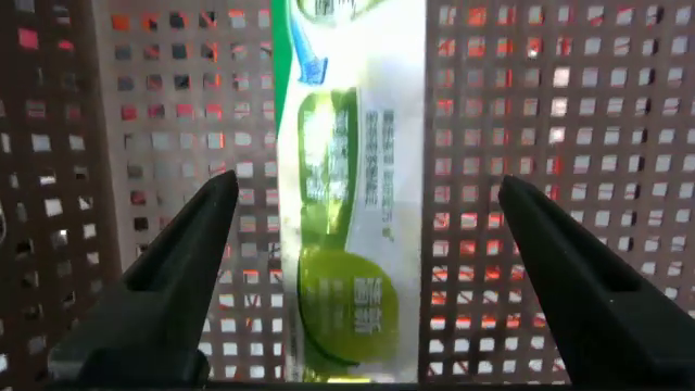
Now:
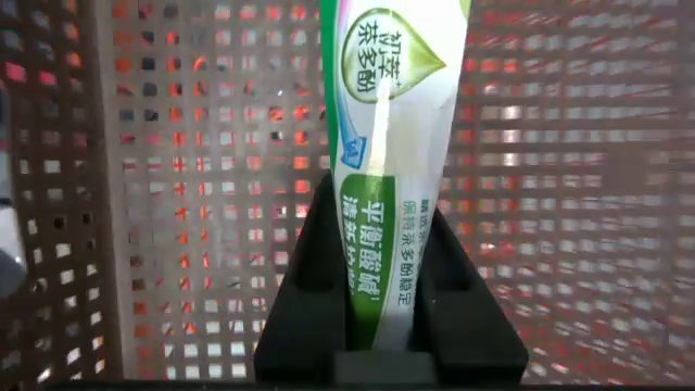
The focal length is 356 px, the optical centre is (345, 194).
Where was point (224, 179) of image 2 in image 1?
[237, 130]
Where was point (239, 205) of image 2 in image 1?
[255, 159]
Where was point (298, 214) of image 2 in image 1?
hidden
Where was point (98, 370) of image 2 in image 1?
hidden
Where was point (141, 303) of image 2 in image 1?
hidden
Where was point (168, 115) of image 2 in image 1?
[171, 53]
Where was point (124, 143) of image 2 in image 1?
[121, 87]
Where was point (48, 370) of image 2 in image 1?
[40, 342]
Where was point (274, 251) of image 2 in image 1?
hidden
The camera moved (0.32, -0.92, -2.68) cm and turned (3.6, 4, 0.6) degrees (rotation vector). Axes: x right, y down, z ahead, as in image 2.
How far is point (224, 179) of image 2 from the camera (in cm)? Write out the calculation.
Match in image 1: (237, 130)
Lens distortion: small
Without the rotation = (237, 130) rotated by (-3.6, -4, -0.6) degrees = (210, 153)
Disparity in y = 153 - 179 = -26 px
Pixels from centre = 153 - 194 = -41 px
Depth = (focal length * move down - pixels from centre * move ahead) / disparity = (356 * (-0.92) - (-41) * (-2.68)) / (-26) = (-327.52 - 109.88) / (-26) = -437.4 / (-26) = 16.8 cm
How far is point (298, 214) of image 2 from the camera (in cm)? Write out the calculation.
Match in image 1: hidden, so can't triangulate
Depth by eye ≈ 17.0 cm
